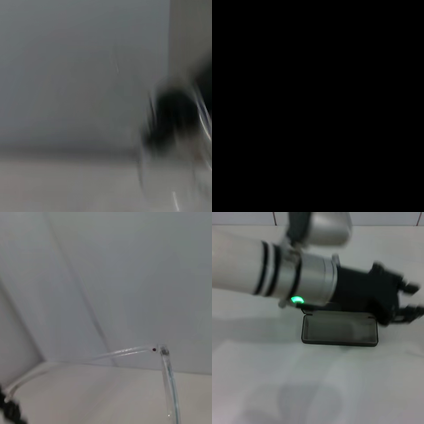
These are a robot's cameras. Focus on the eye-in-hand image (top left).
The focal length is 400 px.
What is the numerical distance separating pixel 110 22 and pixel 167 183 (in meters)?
0.289

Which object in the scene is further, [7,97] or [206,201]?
[7,97]

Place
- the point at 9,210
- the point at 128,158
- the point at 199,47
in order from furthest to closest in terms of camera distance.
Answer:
the point at 199,47, the point at 128,158, the point at 9,210

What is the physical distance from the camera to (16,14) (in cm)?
69.7

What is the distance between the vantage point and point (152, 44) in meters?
0.717

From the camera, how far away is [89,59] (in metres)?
0.726

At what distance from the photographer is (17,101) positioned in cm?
76.2

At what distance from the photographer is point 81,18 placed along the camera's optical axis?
696mm

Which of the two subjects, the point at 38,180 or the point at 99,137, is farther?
the point at 99,137

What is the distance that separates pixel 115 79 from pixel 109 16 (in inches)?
4.55

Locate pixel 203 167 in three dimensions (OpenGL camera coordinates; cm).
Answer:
(16.2, -10.2, -67.0)

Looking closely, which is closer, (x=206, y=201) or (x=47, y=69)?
(x=206, y=201)

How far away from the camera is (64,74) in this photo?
2.423 feet

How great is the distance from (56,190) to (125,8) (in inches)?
12.74

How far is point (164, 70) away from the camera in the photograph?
2.425 ft

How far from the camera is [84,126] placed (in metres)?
0.778

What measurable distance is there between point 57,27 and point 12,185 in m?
0.277

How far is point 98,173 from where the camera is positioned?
65.8cm

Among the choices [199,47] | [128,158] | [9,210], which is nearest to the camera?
[9,210]

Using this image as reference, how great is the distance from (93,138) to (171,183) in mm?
208

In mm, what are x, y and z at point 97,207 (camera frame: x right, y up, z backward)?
(-13, -146, -579)

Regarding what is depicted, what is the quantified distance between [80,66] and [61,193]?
0.785ft

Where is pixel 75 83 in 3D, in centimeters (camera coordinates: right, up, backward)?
(-5.6, 4.1, -74.6)
